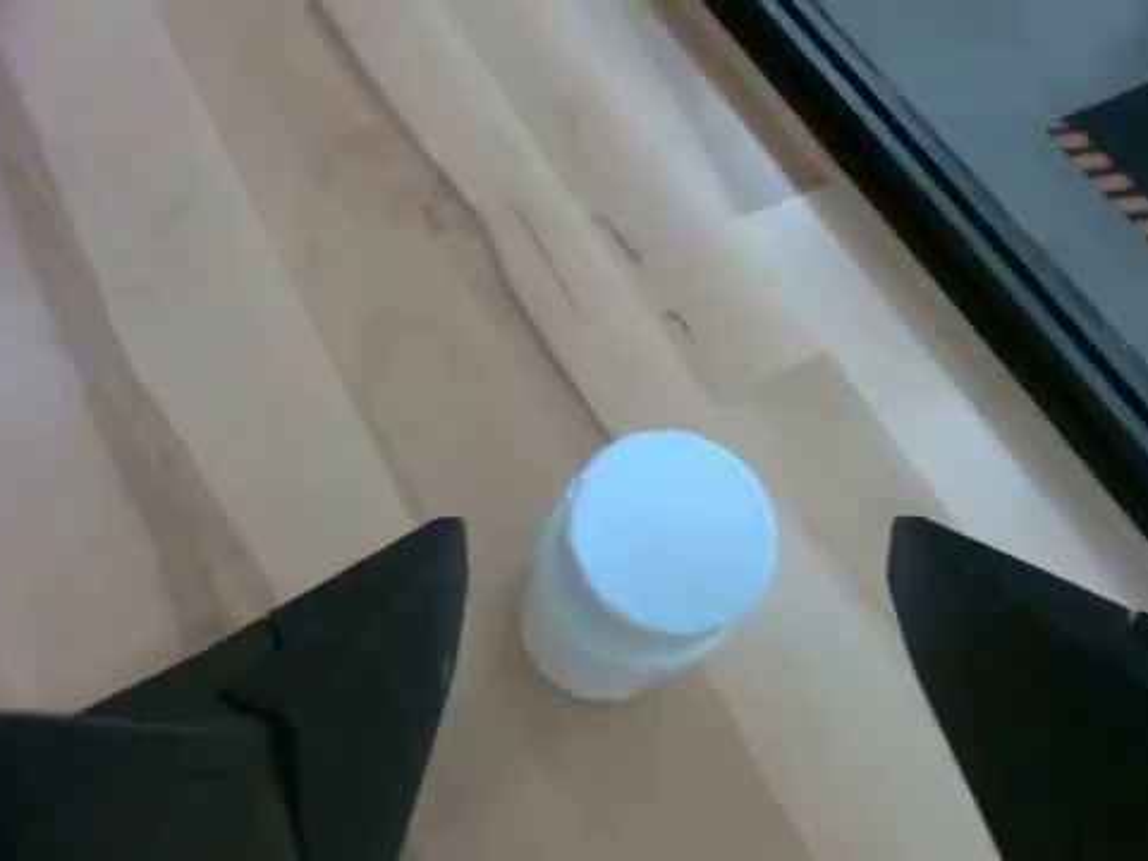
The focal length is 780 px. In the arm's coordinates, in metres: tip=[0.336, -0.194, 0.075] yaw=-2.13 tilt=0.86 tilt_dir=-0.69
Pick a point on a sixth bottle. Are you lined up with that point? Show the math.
Sixth bottle: pixel (654, 548)
Going straight down, the gripper lands at: (673, 597)
Error right in the image ≈ -0.003 m
Error up in the image ≈ 0.007 m
Image right, in the arm's axes = (cos(yaw), sin(yaw)) = (cos(-2.13), sin(-2.13)) = (-0.531, -0.848)
Image up, in the arm's axes = (-sin(yaw), cos(yaw)) = (0.848, -0.531)
Move = error right · image right + error up · image up = -0.003 · (-0.531, -0.848) + 0.007 · (0.848, -0.531) = (0.008, -0.001) m
Goal = tip + move = (0.336, -0.194) + (0.008, -0.001) = (0.344, -0.195) m
Length of the move = √(0.008² + (-0.001)²) = 0.008 m
Lined up (within 0.02 m)? 0.008 < 0.02, so yes
